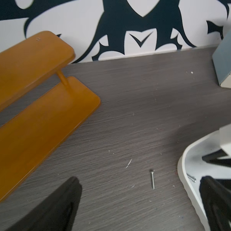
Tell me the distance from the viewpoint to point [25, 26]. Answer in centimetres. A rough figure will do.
36 centimetres
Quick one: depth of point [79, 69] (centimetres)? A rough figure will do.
44 centimetres
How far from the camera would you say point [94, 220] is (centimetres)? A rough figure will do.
27 centimetres
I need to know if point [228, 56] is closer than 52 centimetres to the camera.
yep
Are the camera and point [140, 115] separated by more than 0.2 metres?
yep
